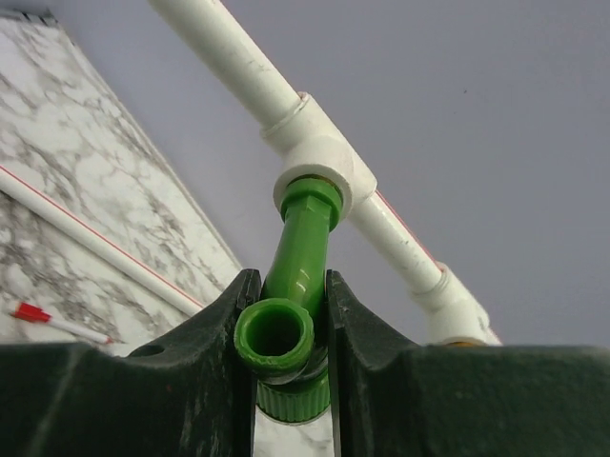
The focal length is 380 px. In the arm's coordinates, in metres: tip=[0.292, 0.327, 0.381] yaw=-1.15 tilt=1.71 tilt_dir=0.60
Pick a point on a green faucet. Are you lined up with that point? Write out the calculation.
Green faucet: at (303, 238)
Spot straight below the gripper: (293, 280)
Offset right in the image ≈ -0.013 m (measured in the arm's xy plane; from this camera angle, the point appears right of the landing spot)
Offset up in the image ≈ -0.001 m
Image right, in the arm's axes = (cos(yaw), sin(yaw)) = (cos(-1.15), sin(-1.15)) = (0.408, -0.913)
Image up, in the arm's axes = (-sin(yaw), cos(yaw)) = (0.913, 0.408)
Move = offset right · image right + offset up · image up = -0.013 · (0.408, -0.913) + (-0.001) · (0.913, 0.408) = (-0.006, 0.011) m
Target = tip + move = (0.292, 0.327) + (-0.006, 0.011) = (0.286, 0.338) m
Length of the move = √((-0.006)² + 0.011²) = 0.013 m
Lined up (within 0.02 m)? 0.013 < 0.02, so yes
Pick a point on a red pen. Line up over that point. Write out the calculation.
Red pen: at (57, 324)
Spot straight below the gripper: (293, 280)
Offset right in the image ≈ -0.001 m
Offset up in the image ≈ 0.158 m (measured in the arm's xy plane; from this camera angle, the point appears below the landing spot)
Image right, in the arm's axes = (cos(yaw), sin(yaw)) = (cos(-1.15), sin(-1.15)) = (0.408, -0.913)
Image up, in the arm's axes = (-sin(yaw), cos(yaw)) = (0.913, 0.408)
Move = offset right · image right + offset up · image up = -0.001 · (0.408, -0.913) + 0.158 · (0.913, 0.408) = (0.144, 0.065) m
Target = tip + move = (0.292, 0.327) + (0.144, 0.065) = (0.436, 0.392) m
Length of the move = √(0.144² + 0.065²) = 0.158 m
Lined up already (within 0.02 m)? 0.158 ≥ 0.02, so no
